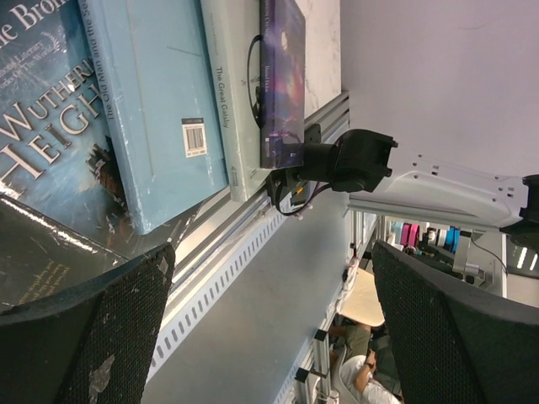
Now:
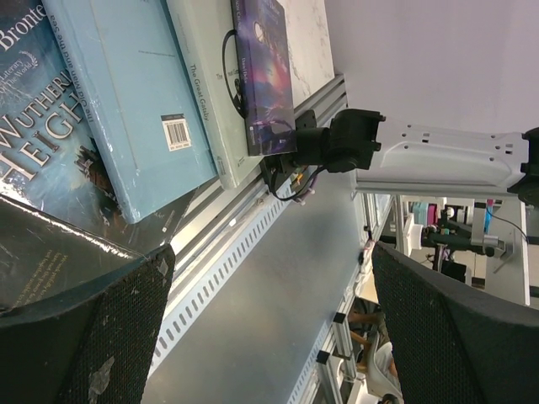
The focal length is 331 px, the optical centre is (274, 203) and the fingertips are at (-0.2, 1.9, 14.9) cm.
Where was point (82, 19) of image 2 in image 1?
[114, 6]
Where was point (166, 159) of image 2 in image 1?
[182, 166]
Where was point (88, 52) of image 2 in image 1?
[117, 43]
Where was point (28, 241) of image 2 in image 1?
[28, 249]
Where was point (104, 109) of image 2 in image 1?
[126, 107]
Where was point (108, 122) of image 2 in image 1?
[128, 121]
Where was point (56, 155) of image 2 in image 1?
[67, 152]
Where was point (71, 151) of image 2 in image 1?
[83, 148]
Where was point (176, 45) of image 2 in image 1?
[203, 45]
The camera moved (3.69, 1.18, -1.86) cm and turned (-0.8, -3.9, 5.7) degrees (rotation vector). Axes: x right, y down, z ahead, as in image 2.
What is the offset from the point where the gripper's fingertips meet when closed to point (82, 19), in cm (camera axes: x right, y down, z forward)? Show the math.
Match in image 1: (114, 6)
Lens distortion: small
Corrected for the turn = (114, 6) rotated by (0.8, 3.9, -5.7) degrees = (121, 22)
Disparity in x = 121 - 82 = 39 px
Pixels from centre = 121 - 274 = -153 px
Depth = (focal length * move right - pixels from centre * move ahead) / disparity = (331 * 3.69 - (-153) * (-1.86)) / 39 = (1221.39 - 284.58) / 39 = 936.81 / 39 = 24.0 cm
Right of the camera: about -14.2 cm
Down from the camera: about -13.5 cm
From the fingertips = (right, down, depth) - fingertips = (-14.2, -13.5, 24.0) - (-0.2, 1.9, 14.9) = (-14.0, -15.4, 9.1) cm
Between the fingers? no
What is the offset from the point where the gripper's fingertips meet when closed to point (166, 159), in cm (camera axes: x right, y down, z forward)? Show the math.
Match in image 1: (182, 166)
Lens distortion: small
Corrected for the turn = (182, 166) rotated by (0.8, 3.9, -5.7) degrees = (202, 170)
Disparity in x = 202 - 166 = 36 px
Pixels from centre = 202 - 274 = -72 px
Depth = (focal length * move right - pixels from centre * move ahead) / disparity = (331 * 3.69 - (-72) * (-1.86)) / 36 = (1221.39 - 133.92) / 36 = 1087.47 / 36 = 30.2 cm
Right of the camera = (x - centre x) * depth / focal length = (166 - 274) * 30.2 / 331 = -9.9 cm
Down from the camera = (y - centre y) * depth / focal length = (159 - 203) * 30.2 / 331 = -4.0 cm
From the fingertips = (right, down, depth) - fingertips = (-9.9, -4.0, 30.2) - (-0.2, 1.9, 14.9) = (-9.7, -5.9, 15.3) cm
Between the fingers? no
